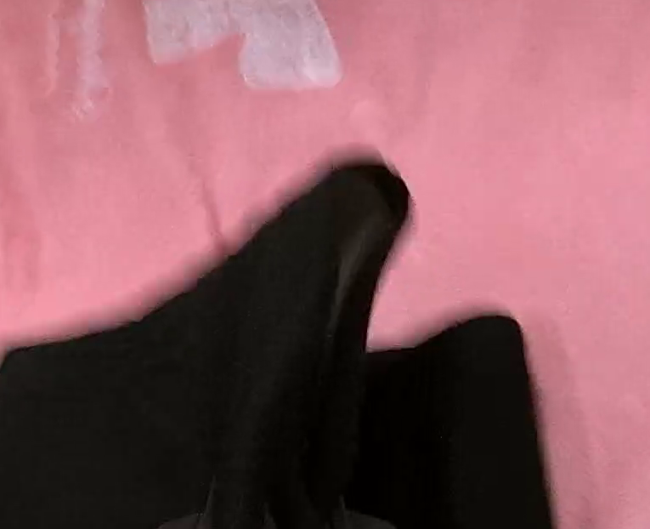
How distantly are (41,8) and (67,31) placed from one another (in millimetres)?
59

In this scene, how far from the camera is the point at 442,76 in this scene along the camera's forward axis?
421 mm

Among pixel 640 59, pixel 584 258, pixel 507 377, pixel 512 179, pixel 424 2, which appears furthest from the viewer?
pixel 424 2

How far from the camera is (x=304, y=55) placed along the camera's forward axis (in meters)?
0.472

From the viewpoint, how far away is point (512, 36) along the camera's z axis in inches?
16.02

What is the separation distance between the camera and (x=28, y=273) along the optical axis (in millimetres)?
476

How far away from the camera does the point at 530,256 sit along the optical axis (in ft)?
0.864

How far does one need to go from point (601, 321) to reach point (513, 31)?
304 mm

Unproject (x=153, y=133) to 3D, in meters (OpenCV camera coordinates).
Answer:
(-0.166, -0.133, 0.489)

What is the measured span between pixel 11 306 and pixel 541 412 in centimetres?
47.7

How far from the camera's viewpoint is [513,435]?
0.583ft

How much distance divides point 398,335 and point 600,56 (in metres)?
0.324

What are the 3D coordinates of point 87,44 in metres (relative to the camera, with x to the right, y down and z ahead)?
(-0.259, -0.259, 0.513)

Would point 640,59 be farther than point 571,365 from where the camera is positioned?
Yes

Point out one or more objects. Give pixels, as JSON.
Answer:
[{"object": "pants", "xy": [303, 383]}]

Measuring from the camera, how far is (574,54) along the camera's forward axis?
0.389 metres

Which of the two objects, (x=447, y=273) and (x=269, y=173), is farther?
(x=269, y=173)

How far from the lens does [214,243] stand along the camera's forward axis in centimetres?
42.9
